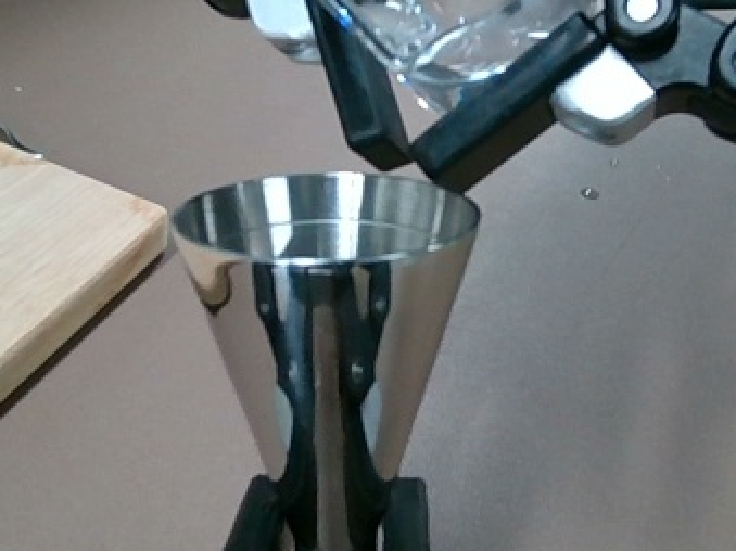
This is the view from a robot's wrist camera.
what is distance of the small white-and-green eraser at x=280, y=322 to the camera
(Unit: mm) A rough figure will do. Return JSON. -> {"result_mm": null}
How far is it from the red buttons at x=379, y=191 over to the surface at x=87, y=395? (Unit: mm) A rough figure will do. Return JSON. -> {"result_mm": null}
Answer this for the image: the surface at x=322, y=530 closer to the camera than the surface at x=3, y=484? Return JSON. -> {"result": true}
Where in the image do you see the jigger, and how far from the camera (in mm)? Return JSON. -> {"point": [320, 330], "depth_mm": 118}
